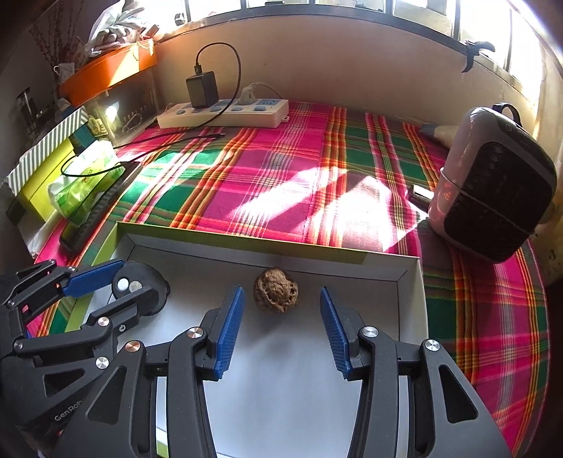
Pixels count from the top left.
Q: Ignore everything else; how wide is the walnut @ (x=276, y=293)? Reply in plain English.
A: Maybe 1.1 inches.
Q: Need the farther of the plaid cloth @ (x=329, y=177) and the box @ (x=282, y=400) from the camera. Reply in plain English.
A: Looks like the plaid cloth.
